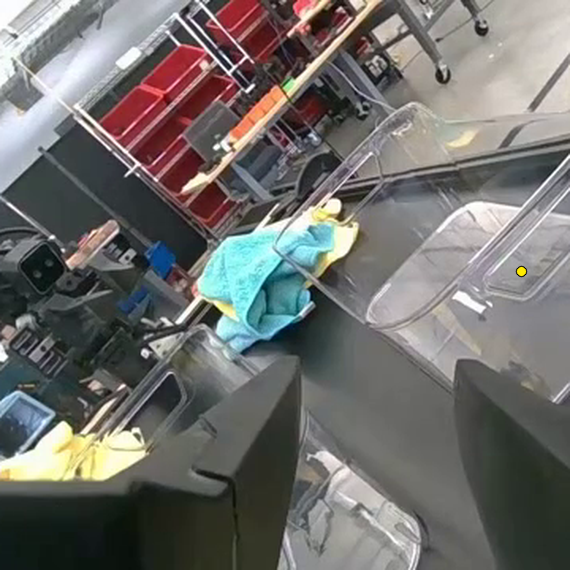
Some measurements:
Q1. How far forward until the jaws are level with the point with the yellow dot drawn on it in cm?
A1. Approx. 15.1 cm

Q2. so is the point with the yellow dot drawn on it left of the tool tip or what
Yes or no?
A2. No

